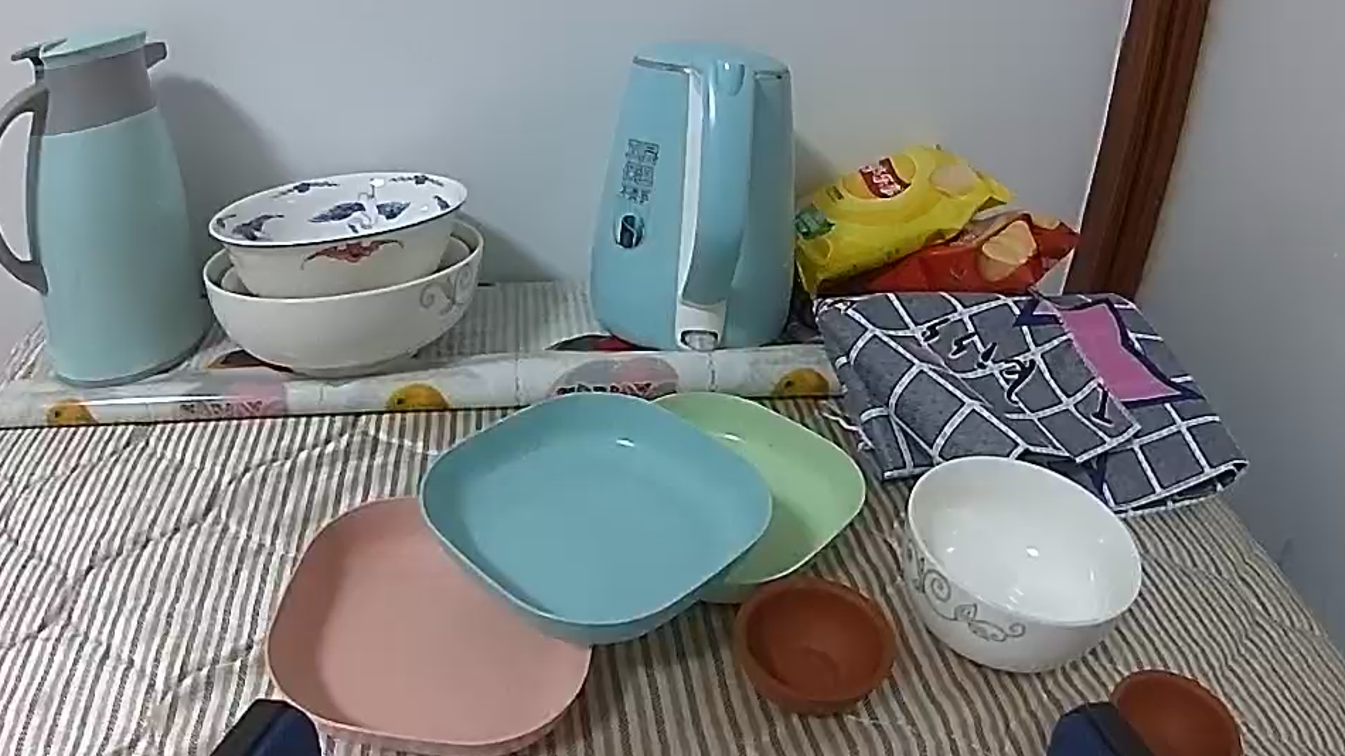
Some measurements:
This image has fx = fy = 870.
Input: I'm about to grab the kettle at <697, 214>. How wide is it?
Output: Something like 0.128 m.
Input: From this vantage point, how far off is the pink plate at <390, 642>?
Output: Somewhere near 0.377 m.
